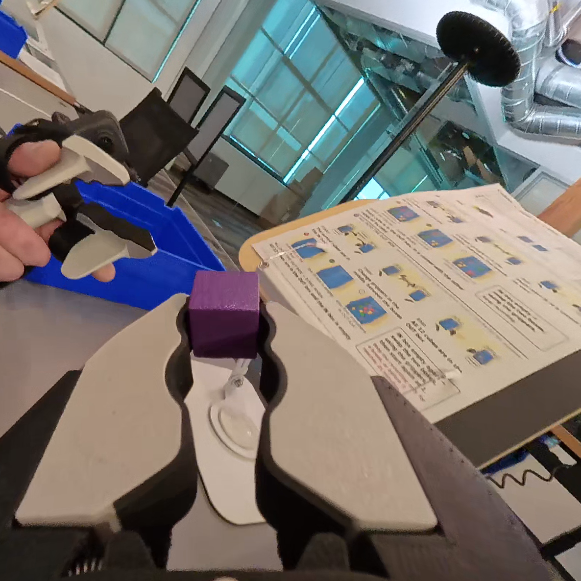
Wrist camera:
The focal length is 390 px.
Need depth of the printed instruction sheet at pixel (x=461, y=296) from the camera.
0.45 meters.

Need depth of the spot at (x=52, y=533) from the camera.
0.05 meters.

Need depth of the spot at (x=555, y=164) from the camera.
3.97 meters.

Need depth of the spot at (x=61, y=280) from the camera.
0.43 meters.

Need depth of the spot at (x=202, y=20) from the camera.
5.09 meters.

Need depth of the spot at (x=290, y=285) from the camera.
0.45 meters.

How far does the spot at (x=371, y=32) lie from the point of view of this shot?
Roughly 4.99 meters.

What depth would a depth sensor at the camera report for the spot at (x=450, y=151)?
Depth: 5.33 meters.

